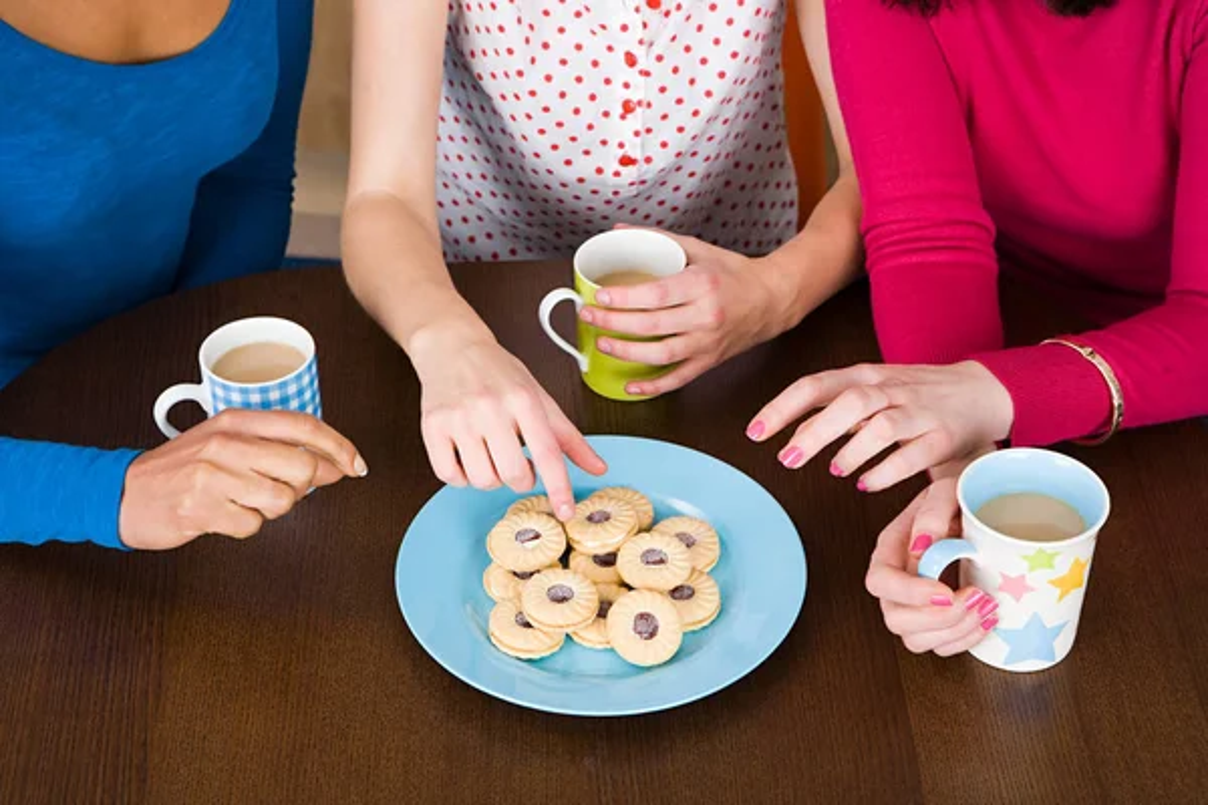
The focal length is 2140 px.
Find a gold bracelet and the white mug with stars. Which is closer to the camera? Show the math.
Gold bracelet: at (1110, 387), depth ≈ 139.5 cm
White mug with stars: at (1025, 564), depth ≈ 121.6 cm
Comparison: 121.6 < 139.5
Closer: white mug with stars
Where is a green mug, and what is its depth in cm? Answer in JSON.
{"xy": [584, 292], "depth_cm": 143.2}
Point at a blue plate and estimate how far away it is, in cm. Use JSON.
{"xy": [576, 667], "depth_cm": 126.7}
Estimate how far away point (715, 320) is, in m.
1.459
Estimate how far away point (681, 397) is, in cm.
148.5
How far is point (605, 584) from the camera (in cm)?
131.2
